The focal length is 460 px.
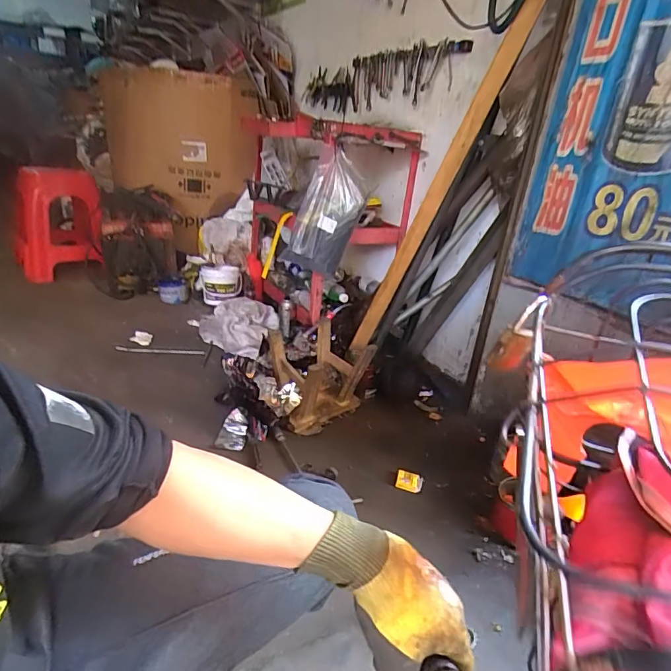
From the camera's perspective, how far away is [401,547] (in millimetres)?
393

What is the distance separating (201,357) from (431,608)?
1313 mm

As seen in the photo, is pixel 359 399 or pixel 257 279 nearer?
pixel 359 399

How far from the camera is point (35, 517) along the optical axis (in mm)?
309

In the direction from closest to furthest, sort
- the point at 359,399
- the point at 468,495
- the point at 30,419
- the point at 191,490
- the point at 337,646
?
the point at 30,419 → the point at 191,490 → the point at 337,646 → the point at 468,495 → the point at 359,399

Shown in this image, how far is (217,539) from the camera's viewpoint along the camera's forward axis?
382 millimetres

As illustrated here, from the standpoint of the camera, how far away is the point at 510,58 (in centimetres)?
101.1

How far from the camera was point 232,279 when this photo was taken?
77.90 inches

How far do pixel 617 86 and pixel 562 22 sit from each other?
0.233 metres

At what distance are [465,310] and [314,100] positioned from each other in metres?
1.300

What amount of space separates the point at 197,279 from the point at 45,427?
179.9cm

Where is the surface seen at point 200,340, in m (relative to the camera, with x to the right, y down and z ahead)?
(-0.492, 0.018, 1.674)

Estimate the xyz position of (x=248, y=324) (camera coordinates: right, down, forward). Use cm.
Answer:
(-32.3, -4.1, 170.9)

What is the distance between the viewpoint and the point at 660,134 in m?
0.821

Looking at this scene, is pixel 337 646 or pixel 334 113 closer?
pixel 337 646

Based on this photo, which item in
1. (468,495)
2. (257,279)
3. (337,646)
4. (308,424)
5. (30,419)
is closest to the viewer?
(30,419)

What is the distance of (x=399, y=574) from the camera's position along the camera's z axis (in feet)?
1.203

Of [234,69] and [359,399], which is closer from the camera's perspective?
[359,399]

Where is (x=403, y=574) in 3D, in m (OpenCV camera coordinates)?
(0.054, 0.192, 0.369)

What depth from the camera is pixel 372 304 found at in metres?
1.477

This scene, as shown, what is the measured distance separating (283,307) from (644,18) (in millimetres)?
1254

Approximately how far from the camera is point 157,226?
6.786ft

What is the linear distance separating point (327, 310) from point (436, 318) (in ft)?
1.355
